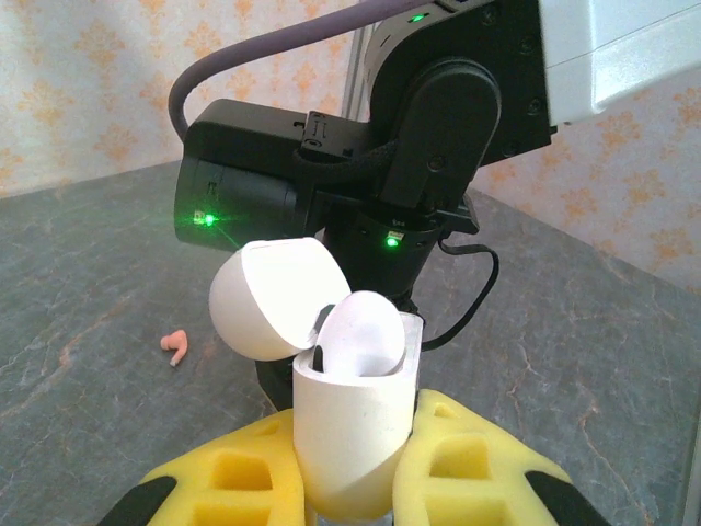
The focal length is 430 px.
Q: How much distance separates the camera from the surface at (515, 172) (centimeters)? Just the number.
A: 75.4
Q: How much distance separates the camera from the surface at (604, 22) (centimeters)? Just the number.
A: 14.1
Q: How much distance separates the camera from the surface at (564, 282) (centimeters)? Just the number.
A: 56.7
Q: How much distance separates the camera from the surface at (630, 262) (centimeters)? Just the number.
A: 68.3
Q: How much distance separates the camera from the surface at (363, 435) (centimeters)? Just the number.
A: 6.5
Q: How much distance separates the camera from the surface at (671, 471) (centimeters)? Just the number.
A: 36.0
